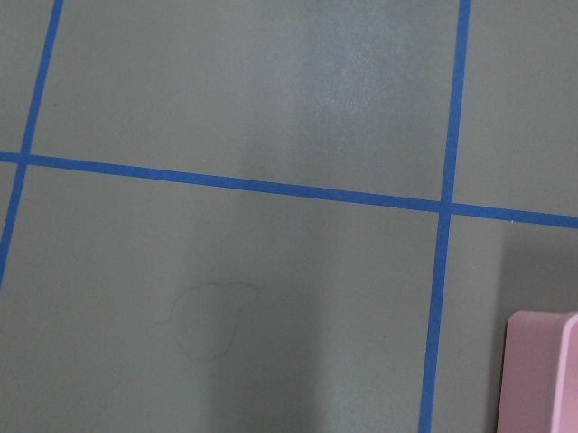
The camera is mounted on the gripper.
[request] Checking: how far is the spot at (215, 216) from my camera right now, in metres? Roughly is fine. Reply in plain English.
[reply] In this image, the depth of the spot at (215, 216) is roughly 0.38 metres.
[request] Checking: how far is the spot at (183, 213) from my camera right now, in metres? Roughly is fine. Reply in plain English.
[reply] In this image, the depth of the spot at (183, 213) is roughly 0.38 metres.
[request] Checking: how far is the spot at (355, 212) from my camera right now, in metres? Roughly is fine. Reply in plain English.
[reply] In this image, the depth of the spot at (355, 212) is roughly 0.37 metres.
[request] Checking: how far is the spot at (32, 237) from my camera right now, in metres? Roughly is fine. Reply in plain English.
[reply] In this image, the depth of the spot at (32, 237) is roughly 0.39 metres.
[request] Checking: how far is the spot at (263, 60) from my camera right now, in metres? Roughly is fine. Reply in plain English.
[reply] In this image, the depth of the spot at (263, 60) is roughly 0.39 metres.
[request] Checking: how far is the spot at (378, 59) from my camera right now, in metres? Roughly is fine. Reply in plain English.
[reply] In this image, the depth of the spot at (378, 59) is roughly 0.38 metres.
